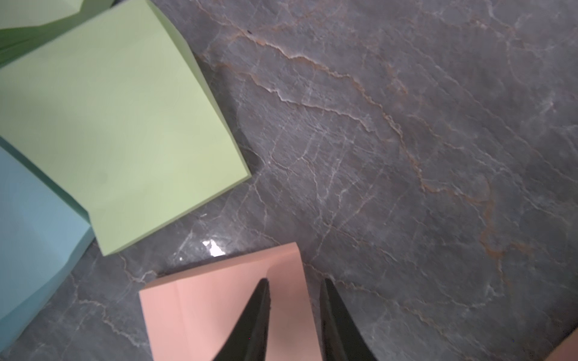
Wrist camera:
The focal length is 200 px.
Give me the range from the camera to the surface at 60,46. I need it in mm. The depth is 75 mm.
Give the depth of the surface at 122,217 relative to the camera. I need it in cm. Depth: 9.8 cm.
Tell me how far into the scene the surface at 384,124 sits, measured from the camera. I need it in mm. The depth is 114 mm.
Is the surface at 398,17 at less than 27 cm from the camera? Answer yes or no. yes
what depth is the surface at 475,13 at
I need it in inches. Roughly 4.6 in.
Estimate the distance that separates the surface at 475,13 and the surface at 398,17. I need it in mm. They're about 45 mm apart.
